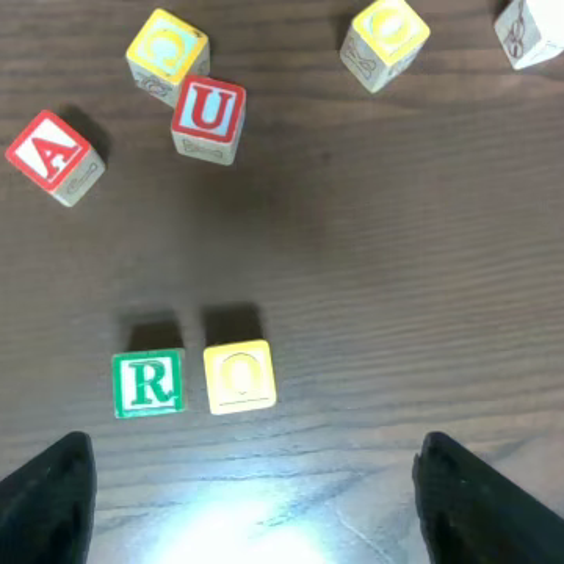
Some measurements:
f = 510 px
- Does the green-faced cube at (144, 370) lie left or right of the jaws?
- left
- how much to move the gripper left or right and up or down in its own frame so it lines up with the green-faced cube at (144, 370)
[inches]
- left 1.8in / down 2.4in
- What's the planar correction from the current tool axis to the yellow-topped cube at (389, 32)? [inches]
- right 2.7in / up 2.9in
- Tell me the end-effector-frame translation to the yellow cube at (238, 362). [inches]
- left 0.2in / down 2.4in / forward 4.6in
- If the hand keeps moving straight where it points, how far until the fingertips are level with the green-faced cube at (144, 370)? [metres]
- 0.115m
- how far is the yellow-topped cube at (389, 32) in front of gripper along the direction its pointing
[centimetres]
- 20.5cm
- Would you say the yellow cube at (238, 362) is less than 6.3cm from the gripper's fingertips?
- no
